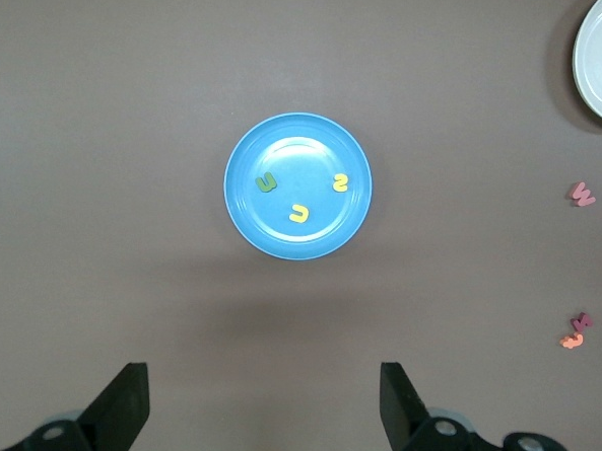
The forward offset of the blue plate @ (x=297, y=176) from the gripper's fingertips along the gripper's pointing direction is 38.9 cm.
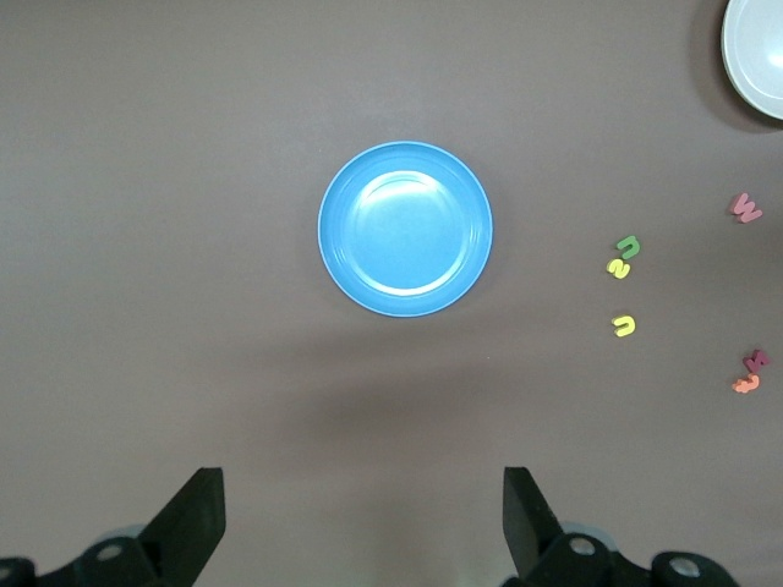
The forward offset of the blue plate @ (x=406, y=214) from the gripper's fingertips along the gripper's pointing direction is 40.0 cm.
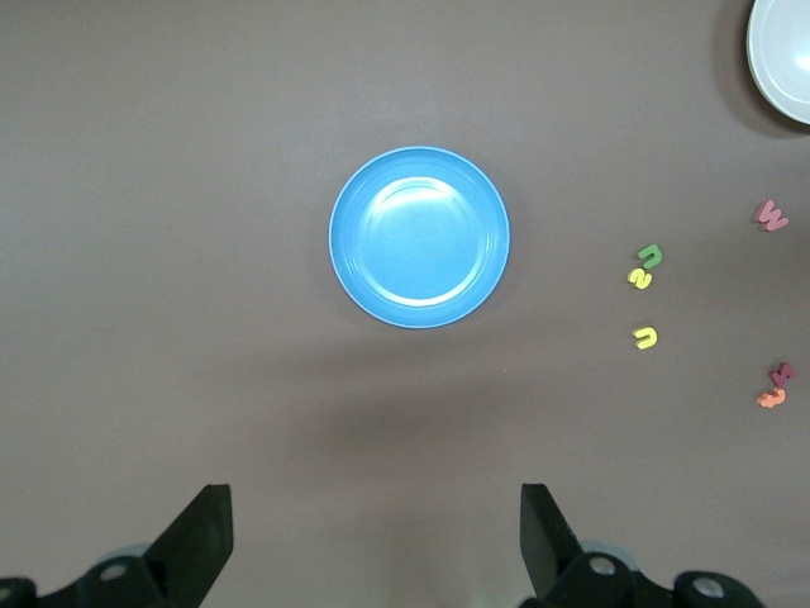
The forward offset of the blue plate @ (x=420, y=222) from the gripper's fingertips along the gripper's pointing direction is 40.0 cm.
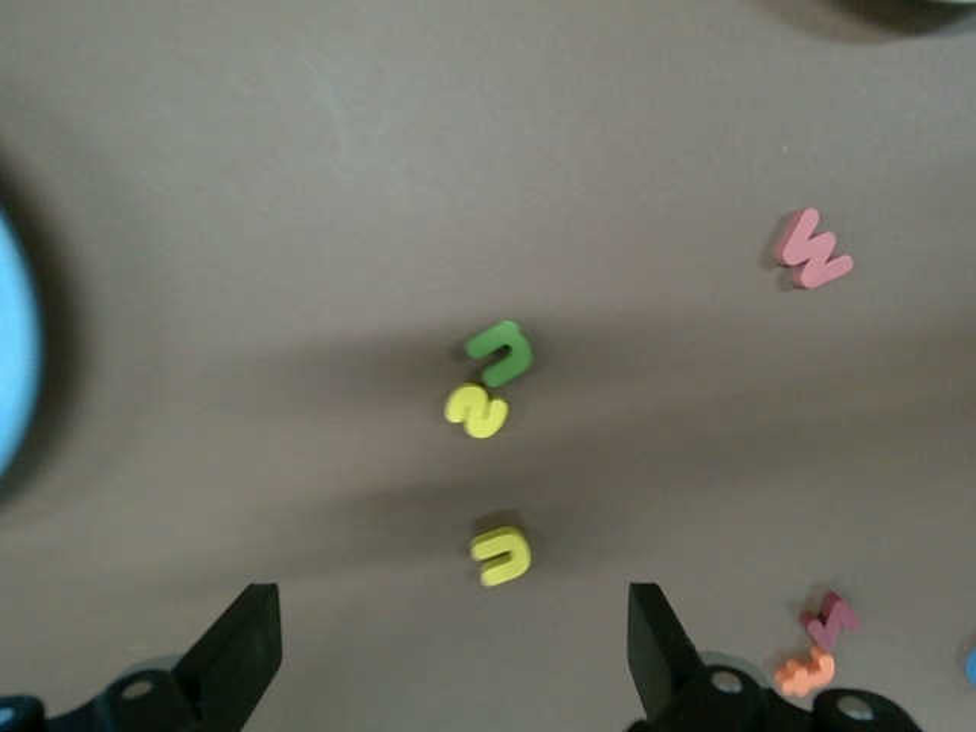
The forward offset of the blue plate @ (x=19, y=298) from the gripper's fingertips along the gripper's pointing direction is 5.2 cm.
